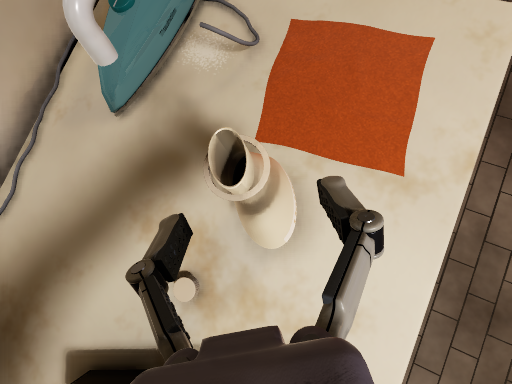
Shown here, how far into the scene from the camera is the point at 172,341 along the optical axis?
2.90 inches

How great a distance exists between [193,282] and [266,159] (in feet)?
0.922

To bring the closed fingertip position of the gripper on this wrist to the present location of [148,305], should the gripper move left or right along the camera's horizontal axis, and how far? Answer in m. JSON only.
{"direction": "left", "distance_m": 0.035}

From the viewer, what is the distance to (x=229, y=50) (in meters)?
0.409

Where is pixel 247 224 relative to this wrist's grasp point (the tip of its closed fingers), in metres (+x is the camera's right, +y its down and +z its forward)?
(-0.004, 0.013, 0.055)

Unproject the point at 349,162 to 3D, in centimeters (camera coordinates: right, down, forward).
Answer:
(13.5, -4.3, 34.9)

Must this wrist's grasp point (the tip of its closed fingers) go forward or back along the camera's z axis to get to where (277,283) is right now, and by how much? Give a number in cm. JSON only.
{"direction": "forward", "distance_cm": 20.9}

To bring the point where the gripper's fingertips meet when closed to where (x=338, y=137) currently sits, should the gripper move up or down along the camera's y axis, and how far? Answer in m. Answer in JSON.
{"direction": "up", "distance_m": 0.093}

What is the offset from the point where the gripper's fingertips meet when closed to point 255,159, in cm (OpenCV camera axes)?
(0.2, -3.1, 1.0)

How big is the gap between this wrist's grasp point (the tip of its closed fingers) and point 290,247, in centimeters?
23.1

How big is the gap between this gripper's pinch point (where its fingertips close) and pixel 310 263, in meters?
0.238

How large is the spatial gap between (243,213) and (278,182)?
39 mm

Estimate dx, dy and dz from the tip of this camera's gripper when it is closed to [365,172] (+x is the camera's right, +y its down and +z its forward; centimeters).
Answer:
(15.9, -4.0, 21.6)

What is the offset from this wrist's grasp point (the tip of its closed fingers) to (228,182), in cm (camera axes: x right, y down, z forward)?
(-1.3, -1.7, 0.3)

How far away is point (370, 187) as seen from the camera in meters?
0.340

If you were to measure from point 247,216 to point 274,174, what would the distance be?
3.8 centimetres

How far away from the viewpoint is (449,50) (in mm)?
355

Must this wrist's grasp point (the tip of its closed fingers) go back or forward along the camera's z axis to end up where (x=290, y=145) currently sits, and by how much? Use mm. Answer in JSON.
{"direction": "forward", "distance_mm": 237}

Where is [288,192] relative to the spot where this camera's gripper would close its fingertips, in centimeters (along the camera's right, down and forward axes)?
(3.1, -1.2, 8.3)

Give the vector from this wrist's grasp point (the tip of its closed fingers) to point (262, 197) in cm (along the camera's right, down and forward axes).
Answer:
(0.6, -0.9, 1.4)
